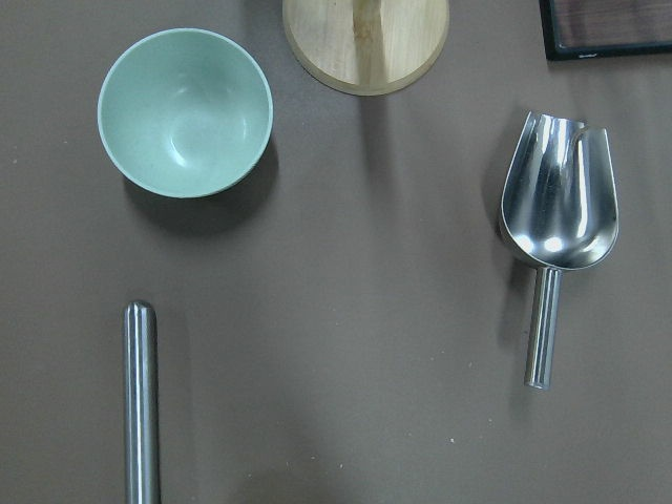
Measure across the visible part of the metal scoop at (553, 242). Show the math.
Actual span ~ 23.3 cm
Edge pixels: (526, 383), (578, 121)
Span in the image = sqrt((578 - 526)**2 + (383 - 121)**2) = 267 px
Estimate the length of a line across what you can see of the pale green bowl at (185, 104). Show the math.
Actual span ~ 13.3 cm
Edge pixels: (98, 112), (272, 112)
Span in the image = 272 - 98 = 174 px
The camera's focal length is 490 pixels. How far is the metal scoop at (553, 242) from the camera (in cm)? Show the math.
Distance = focal length * actual span / span in the image = 490 * 23.3 / 267 = 42.8 cm
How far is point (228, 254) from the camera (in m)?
0.424
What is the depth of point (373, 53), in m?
0.431
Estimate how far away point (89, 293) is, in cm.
41.7
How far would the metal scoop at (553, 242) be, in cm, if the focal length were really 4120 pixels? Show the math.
Distance = focal length * actual span / span in the image = 4120 * 23.3 / 267 = 359.5 cm
